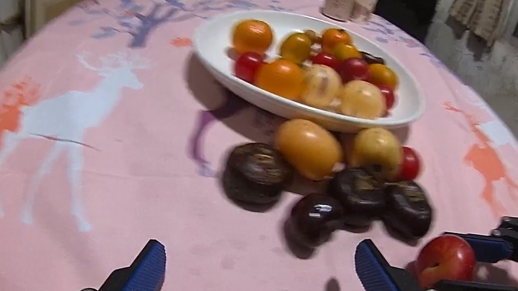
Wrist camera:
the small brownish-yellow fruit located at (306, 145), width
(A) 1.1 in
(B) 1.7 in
(B)
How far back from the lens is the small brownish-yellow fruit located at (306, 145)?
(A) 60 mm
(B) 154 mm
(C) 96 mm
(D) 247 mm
(B)
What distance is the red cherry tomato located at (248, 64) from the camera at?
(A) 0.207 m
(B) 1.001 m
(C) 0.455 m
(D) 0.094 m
(A)
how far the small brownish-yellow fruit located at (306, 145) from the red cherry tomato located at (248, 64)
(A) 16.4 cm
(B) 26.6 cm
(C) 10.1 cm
(C)
